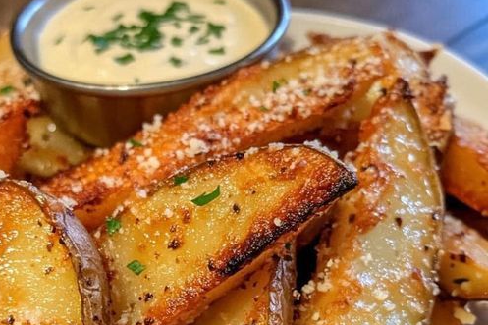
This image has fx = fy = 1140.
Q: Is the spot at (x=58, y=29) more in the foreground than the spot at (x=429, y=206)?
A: no
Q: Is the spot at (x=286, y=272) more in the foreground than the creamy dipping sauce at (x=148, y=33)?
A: yes
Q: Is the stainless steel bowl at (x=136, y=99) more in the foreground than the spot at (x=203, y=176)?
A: no
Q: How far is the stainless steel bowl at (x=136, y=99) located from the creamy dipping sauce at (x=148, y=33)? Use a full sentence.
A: The estimated distance from the creamy dipping sauce at (x=148, y=33) to the stainless steel bowl at (x=136, y=99) is 1.1 inches.
